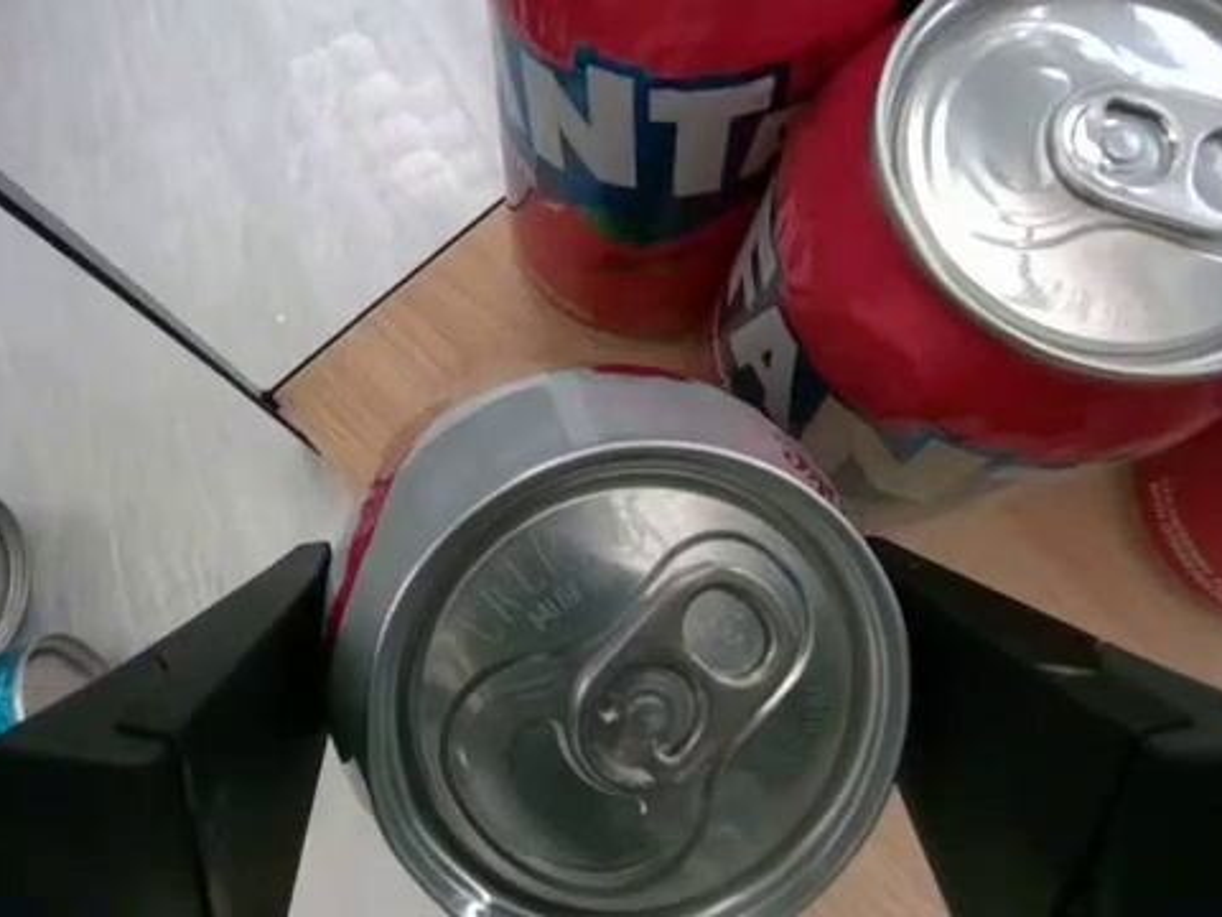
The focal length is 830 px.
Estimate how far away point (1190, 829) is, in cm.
5.9
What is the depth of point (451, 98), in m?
0.288
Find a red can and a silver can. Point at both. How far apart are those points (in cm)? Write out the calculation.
Red can: at (655, 87), depth: about 11.6 cm
Silver can: at (622, 645), depth: about 8.0 cm
Gap across the image: about 7.1 cm
Depth gap = 11.6 - 8.0 = 3.6 cm
Distance = sqrt(gap across the image^2 + depth gap^2) = sqrt(7.1^2 + 3.6^2) = 8.0 cm
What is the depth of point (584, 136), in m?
0.133
